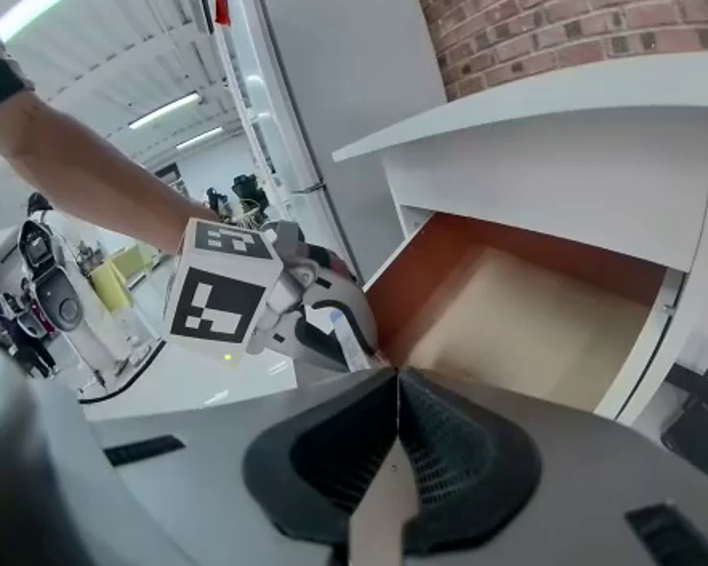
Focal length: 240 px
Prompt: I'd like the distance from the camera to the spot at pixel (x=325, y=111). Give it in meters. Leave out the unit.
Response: 0.539

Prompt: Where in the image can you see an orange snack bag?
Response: can't see any orange snack bag

